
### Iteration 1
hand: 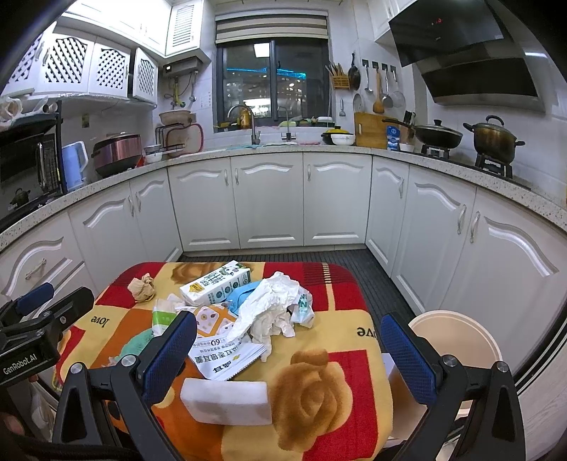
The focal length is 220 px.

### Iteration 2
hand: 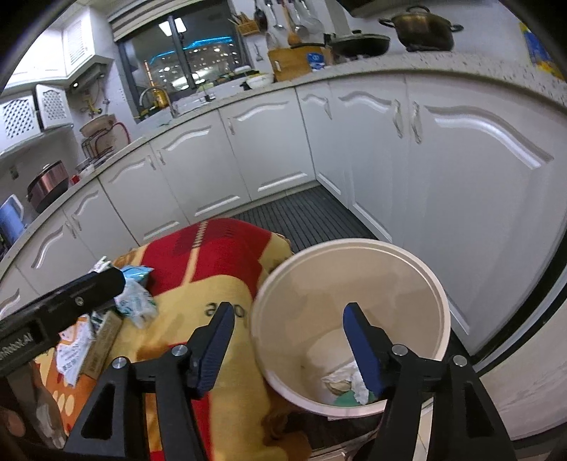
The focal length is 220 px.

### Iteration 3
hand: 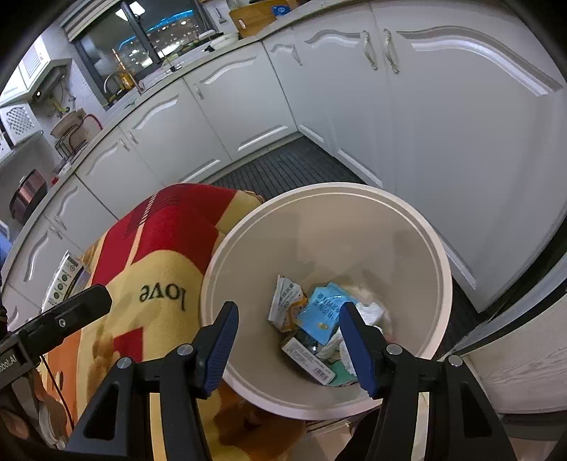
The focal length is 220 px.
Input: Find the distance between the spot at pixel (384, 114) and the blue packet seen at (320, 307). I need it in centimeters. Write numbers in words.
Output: forty-nine centimetres
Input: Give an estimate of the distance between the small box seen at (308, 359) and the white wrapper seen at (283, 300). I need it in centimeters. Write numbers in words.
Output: eleven centimetres
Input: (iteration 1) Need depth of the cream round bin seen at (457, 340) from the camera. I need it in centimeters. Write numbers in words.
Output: thirty-five centimetres
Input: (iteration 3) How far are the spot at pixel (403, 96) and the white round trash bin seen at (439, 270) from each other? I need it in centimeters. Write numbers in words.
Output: forty centimetres
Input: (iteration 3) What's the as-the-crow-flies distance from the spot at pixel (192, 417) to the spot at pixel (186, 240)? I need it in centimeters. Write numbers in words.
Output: twenty-two centimetres
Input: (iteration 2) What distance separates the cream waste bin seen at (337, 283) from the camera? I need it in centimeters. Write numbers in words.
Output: thirty-nine centimetres
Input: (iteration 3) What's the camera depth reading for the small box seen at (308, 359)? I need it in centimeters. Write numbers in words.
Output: thirty-two centimetres
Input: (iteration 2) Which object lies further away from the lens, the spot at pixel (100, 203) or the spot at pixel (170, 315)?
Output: the spot at pixel (100, 203)
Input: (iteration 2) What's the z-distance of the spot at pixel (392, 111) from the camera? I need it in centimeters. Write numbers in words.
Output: forty-six centimetres
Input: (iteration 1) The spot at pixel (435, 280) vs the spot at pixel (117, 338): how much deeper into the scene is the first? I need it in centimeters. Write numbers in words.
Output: forty-seven centimetres
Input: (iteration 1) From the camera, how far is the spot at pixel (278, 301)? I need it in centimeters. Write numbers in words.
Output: thirty centimetres
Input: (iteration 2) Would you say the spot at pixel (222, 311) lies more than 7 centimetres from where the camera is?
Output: yes
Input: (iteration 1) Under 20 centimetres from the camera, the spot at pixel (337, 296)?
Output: no
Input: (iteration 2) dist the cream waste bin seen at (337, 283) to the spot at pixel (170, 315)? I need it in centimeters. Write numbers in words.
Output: twenty-eight centimetres
